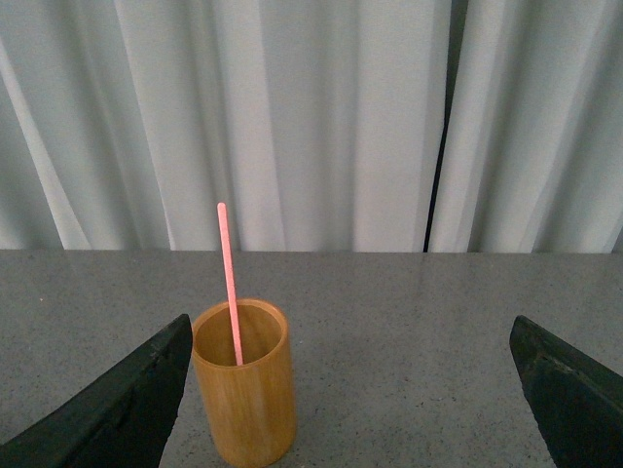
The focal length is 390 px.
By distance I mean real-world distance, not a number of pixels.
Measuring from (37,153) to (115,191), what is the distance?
120mm

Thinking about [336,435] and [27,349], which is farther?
[27,349]

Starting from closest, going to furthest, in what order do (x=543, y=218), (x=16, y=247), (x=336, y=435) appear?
1. (x=336, y=435)
2. (x=543, y=218)
3. (x=16, y=247)

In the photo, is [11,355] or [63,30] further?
[63,30]

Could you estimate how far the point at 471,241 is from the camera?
688mm

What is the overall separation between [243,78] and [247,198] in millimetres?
184

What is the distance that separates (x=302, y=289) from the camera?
0.579 meters

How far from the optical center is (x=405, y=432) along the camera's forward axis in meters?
0.376

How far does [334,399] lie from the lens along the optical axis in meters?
0.410

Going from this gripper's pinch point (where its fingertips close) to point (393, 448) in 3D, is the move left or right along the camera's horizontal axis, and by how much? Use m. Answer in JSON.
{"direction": "right", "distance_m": 0.069}

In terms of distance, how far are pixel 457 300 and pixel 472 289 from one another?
4.3cm

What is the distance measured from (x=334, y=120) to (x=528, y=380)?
526 mm

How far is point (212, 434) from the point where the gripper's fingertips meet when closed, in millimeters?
301

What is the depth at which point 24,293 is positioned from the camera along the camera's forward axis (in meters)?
0.579

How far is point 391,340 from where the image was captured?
1.588ft

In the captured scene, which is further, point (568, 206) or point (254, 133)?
point (568, 206)

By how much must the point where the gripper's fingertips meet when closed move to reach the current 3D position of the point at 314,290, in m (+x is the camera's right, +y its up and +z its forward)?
(-0.003, -0.053, 0.476)

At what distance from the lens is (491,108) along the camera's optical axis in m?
0.541

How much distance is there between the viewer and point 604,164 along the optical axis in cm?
59.2

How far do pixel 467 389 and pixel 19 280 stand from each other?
66.8cm

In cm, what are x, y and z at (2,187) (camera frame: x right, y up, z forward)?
(-52.0, 8.6, 64.5)

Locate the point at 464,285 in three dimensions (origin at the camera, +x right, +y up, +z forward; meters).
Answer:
(0.230, -0.070, 0.581)

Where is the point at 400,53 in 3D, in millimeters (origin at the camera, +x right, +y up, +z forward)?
(115, 241, 499)

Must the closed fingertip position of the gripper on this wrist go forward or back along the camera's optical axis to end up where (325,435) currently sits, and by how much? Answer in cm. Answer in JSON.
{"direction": "forward", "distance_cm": 27.4}

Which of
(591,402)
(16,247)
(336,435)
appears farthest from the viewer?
(16,247)

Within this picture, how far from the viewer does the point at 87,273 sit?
24.56 inches

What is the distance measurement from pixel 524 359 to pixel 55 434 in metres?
0.098
